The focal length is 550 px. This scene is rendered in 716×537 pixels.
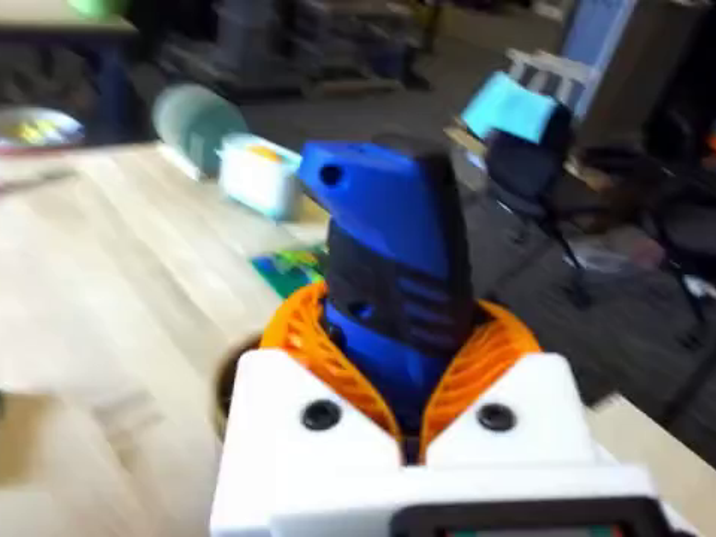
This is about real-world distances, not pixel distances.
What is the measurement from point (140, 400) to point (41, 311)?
0.153m

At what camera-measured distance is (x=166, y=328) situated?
1.824 ft

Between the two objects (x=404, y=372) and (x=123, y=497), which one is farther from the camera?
(x=123, y=497)

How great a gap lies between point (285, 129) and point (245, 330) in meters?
2.497

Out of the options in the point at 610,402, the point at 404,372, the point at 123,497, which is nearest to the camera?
the point at 404,372

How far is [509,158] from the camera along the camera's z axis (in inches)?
82.06

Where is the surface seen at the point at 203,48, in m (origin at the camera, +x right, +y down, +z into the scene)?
(-0.851, -1.224, 3.092)

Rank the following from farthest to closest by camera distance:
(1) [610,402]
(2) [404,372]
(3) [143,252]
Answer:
(3) [143,252]
(1) [610,402]
(2) [404,372]

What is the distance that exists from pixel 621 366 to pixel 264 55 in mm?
2420

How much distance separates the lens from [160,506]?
0.412m

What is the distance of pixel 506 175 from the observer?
206.7 cm

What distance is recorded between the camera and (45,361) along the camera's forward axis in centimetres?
50.1

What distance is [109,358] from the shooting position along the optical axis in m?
0.514

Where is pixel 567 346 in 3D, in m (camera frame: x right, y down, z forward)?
(0.751, 0.281, 1.908)

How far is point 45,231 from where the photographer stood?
2.124 ft

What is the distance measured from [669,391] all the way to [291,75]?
2.666 meters

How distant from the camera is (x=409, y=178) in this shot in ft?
0.448

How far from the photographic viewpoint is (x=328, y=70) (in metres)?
3.756

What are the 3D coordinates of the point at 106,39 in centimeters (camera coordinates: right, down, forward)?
(-68.8, -63.2, 155.3)

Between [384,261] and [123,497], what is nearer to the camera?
[384,261]

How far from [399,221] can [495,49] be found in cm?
544.2

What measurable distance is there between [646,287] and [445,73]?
8.746 feet

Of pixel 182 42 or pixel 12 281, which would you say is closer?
pixel 12 281
